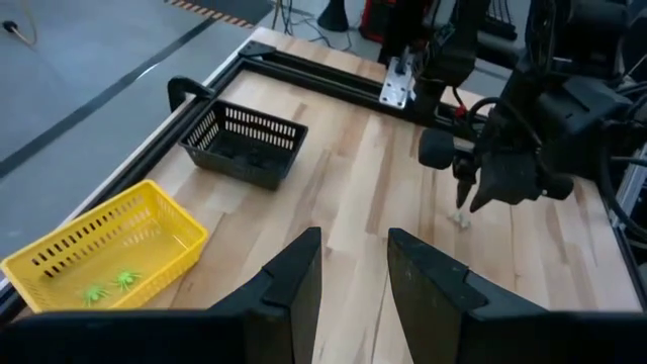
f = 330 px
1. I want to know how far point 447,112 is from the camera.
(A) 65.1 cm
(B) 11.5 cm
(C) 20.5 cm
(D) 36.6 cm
A
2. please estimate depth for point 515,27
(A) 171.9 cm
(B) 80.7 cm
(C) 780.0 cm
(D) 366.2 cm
B
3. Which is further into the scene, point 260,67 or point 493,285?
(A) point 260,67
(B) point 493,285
A
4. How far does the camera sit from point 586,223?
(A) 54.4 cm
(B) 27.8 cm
A
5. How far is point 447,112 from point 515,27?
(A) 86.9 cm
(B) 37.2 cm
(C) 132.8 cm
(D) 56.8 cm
B
